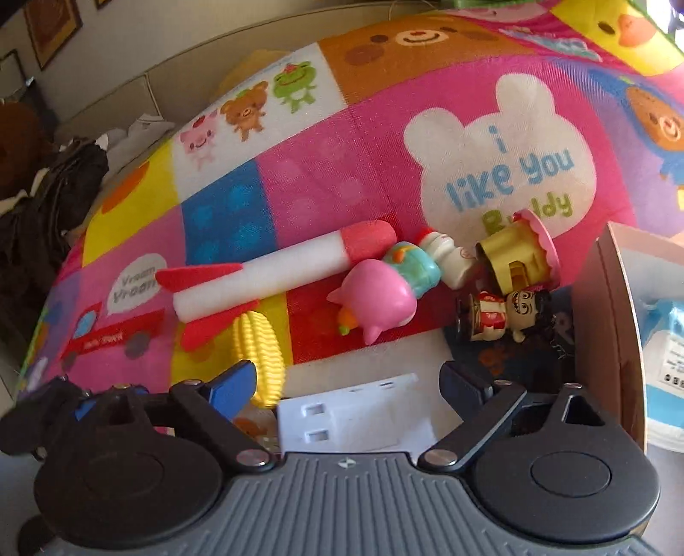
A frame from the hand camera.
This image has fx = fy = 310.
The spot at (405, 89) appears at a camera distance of 216mm.
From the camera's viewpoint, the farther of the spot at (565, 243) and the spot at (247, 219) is the spot at (247, 219).
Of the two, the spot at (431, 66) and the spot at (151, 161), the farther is the spot at (151, 161).
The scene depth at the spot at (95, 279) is 293mm.
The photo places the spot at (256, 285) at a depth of 209mm.
